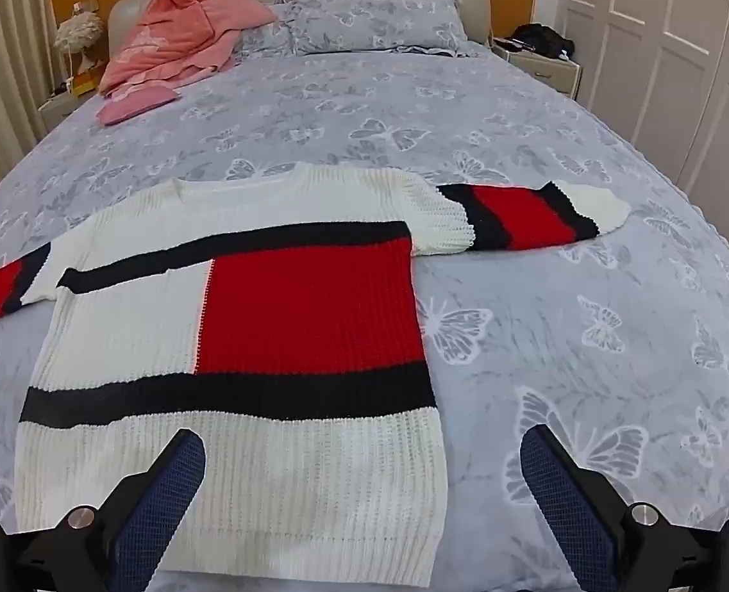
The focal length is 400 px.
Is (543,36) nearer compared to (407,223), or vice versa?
(407,223)

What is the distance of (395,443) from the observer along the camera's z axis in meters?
0.298

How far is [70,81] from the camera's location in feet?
4.642

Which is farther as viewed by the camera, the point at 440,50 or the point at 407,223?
the point at 440,50

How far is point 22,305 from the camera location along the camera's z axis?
40.3 centimetres

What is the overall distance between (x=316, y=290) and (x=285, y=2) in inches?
64.18

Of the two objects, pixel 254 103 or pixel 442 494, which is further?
pixel 254 103

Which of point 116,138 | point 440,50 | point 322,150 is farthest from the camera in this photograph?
point 440,50

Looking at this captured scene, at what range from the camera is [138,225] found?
0.510 m

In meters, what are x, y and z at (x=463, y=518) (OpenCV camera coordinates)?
(0.075, 0.164, 0.255)

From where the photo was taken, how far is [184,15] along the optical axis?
3.769ft

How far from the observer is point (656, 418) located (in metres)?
0.302

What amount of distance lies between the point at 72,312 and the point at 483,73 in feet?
4.192

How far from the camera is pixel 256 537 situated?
245 millimetres

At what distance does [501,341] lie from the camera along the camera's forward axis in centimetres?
37.3

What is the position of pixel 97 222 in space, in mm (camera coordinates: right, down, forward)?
(-413, -121, 508)

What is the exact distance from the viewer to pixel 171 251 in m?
0.462

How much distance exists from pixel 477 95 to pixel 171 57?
1062 mm

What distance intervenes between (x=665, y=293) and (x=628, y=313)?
9.7cm

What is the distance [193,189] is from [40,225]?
1.082 feet

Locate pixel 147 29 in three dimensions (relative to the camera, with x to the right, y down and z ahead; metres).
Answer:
(-0.861, -1.097, 1.152)

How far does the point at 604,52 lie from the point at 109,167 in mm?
2127

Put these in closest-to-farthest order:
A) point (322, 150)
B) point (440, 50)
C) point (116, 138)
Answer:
point (322, 150), point (116, 138), point (440, 50)
